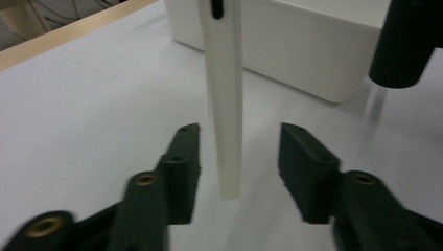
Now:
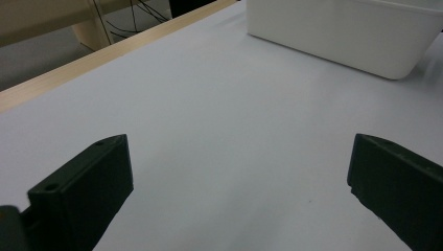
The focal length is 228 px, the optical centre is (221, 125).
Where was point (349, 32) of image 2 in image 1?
[282, 46]
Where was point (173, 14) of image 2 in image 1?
[120, 0]
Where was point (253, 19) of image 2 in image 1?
[173, 22]
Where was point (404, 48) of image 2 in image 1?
[344, 69]
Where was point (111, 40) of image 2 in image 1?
[47, 27]
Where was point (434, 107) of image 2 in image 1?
[377, 140]
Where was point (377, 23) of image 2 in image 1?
[312, 37]
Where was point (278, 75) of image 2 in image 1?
[199, 100]
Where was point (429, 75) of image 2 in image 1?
[374, 94]
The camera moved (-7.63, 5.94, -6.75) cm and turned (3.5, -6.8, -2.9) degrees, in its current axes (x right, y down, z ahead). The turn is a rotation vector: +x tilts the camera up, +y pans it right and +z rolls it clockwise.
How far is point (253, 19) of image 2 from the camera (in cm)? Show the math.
In image 1: (173, 22)
Lens distortion: small
Without the rotation = (173, 22) rotated by (-3.5, 6.8, 2.9) degrees = (206, 38)
Parallax in x = 206 − 253 = -47 px
Pixels from centre = 206 − 221 = -15 px
Depth = (focal length × move right − pixels from centre × move ahead) ÷ parallax = (228 × (-7.63) − (-15) × (-6.75)) ÷ (-47) = (-1739.64 − 101.25) ÷ (-47) = -1840.89 ÷ (-47) = 39.2 cm
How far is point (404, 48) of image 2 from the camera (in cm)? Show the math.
In image 1: (344, 69)
Lens distortion: small
Without the rotation = (344, 69) rotated by (-3.5, 6.8, 2.9) degrees = (382, 87)
Parallax in y = 87 − 48 = 39 px
Pixels from centre = 87 − 125 = -38 px
Depth = (focal length × move down − pixels from centre × move ahead) ÷ parallax = (228 × 5.94 − (-38) × (-6.75)) ÷ 39 = (1354.32 − 256.5) ÷ 39 = 1097.82 ÷ 39 = 28.1 cm
